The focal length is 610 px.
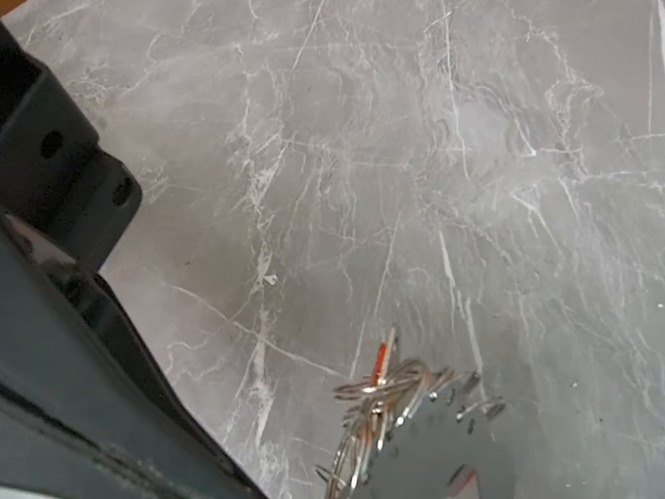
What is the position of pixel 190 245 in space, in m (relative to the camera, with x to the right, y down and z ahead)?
(-0.084, -0.001, 0.348)

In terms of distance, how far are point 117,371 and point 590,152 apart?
29.3cm

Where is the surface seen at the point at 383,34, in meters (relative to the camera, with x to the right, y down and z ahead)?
(0.031, -0.131, 0.416)

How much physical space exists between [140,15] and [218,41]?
8.9cm

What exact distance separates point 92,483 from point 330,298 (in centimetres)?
22.1

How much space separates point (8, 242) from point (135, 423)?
34mm

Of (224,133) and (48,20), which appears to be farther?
(48,20)

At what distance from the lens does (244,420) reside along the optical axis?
28.2 cm

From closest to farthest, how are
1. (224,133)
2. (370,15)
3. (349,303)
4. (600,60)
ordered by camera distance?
(349,303), (600,60), (224,133), (370,15)

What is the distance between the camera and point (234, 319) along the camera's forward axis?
0.31 m

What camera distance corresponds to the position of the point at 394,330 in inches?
11.43

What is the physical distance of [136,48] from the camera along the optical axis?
46.9cm

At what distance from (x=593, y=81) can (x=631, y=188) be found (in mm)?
74

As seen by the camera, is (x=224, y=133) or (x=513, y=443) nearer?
(x=513, y=443)

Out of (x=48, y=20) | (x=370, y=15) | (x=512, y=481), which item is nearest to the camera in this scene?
(x=512, y=481)

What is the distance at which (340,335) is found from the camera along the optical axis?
0.30m

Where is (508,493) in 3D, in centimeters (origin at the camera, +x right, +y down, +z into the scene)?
(7.0, 9.2, 24.2)

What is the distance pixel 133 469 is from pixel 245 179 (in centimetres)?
28.3

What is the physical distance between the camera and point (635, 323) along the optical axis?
0.27 m

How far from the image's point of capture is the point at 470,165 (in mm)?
340

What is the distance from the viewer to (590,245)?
299mm

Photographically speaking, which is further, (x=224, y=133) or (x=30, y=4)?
(x=30, y=4)

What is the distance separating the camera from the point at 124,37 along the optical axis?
48.0 cm
